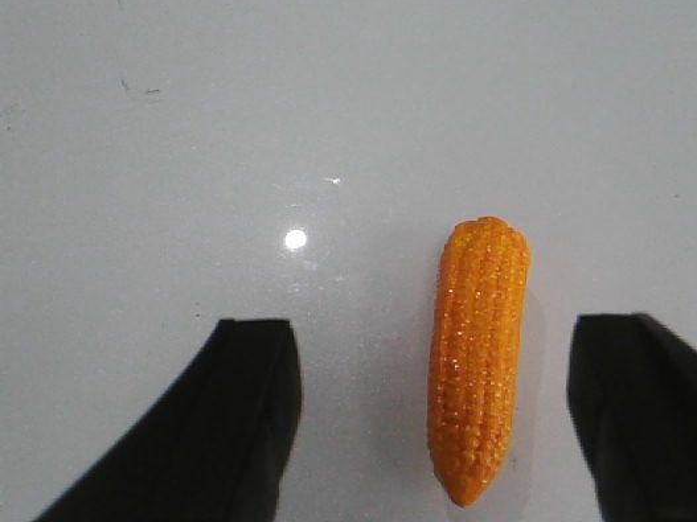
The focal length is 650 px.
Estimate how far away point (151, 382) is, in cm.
33.3
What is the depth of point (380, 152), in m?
0.42
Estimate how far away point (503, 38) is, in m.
0.47
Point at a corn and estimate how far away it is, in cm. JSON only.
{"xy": [474, 356], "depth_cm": 29.9}
